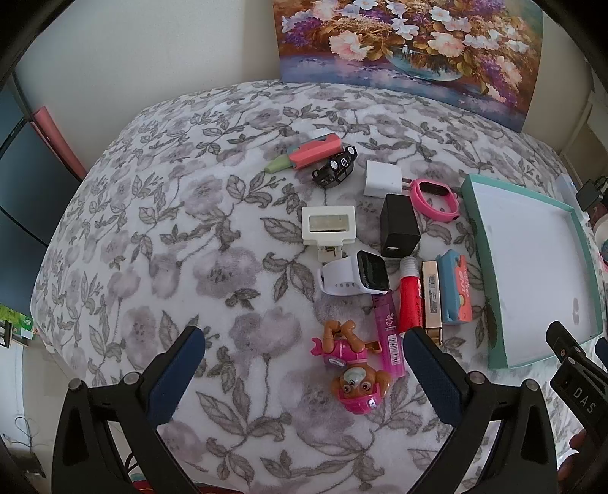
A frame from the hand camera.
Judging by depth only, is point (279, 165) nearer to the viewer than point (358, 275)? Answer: No
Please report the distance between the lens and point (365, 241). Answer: ~229 mm
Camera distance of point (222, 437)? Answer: ~160 mm
